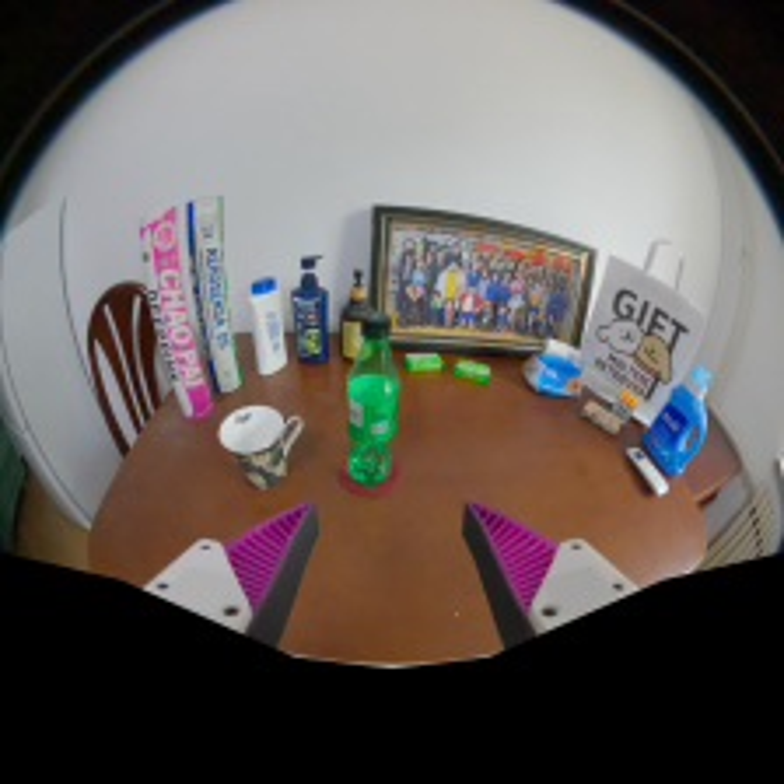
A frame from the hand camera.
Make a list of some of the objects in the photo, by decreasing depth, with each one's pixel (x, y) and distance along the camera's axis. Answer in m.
framed group photo: [446, 281], 0.702 m
small green box: [414, 362], 0.691 m
small green box: [474, 369], 0.687 m
blue wipes package: [547, 372], 0.643 m
blue pump bottle: [309, 302], 0.597 m
white bottle: [267, 327], 0.587 m
white mug: [260, 439], 0.421 m
pink cylindrical tube: [166, 288], 0.353 m
green plastic bottle: [372, 383], 0.325 m

